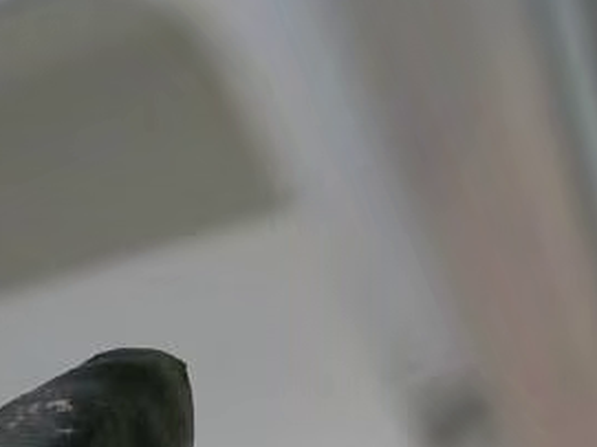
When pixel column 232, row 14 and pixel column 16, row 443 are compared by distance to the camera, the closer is pixel column 16, row 443.
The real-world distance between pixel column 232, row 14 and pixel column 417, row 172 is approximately 3.0 cm.
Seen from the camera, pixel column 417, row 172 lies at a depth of 11.7 cm.
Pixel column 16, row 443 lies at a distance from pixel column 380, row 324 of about 6.6 cm.
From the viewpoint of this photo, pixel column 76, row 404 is 7.6 cm away.
